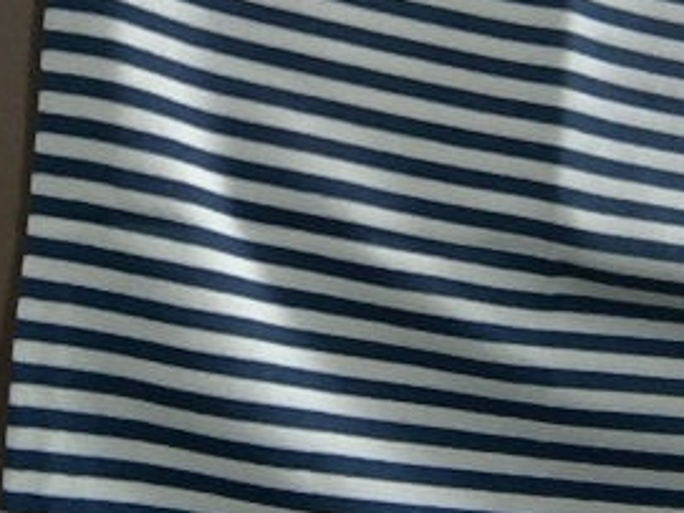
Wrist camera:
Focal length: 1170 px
Q: i need the depth for point (432,385)
Roughly is fine.
A: 20 centimeters
Q: how far between point (622,104) and point (432,385)
Roughly is fine.
A: 6 centimeters
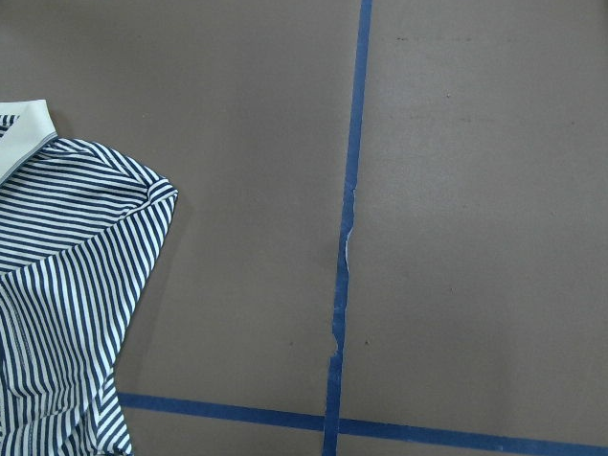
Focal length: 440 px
Q: i need the depth for point (518,61)
Roughly is fine.
A: 38 centimeters
Q: how far between point (518,61) and point (416,384)
Roughly is fine.
A: 28 centimeters
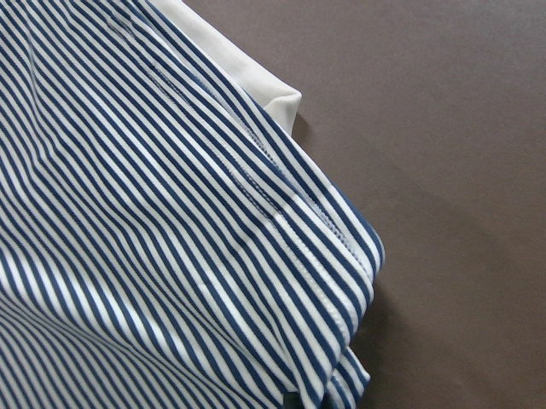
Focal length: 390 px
Q: i need the depth for point (470,316)
Roughly is fine.
A: 19 centimeters
Q: how far between point (375,397) and point (39,238)
Roughly is fine.
A: 21 centimeters
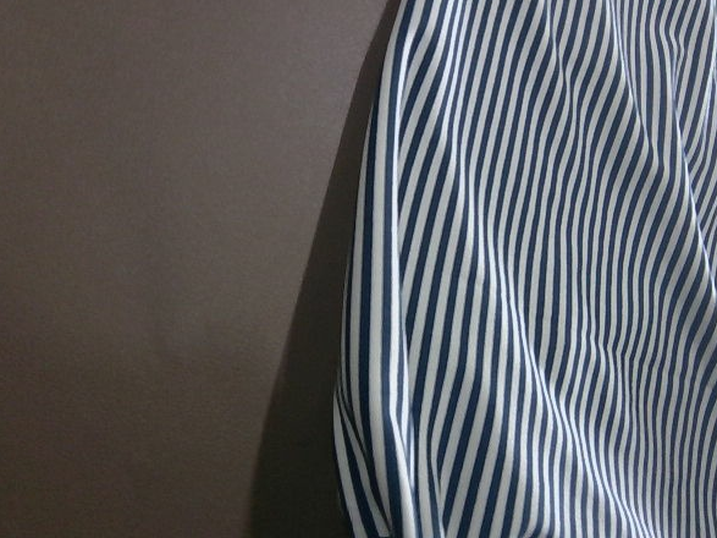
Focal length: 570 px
Q: i need the depth for point (539,225)
Roughly is fine.
A: 22 centimeters
Q: how far between point (329,520) and point (539,225)
Roughly is fine.
A: 13 centimeters
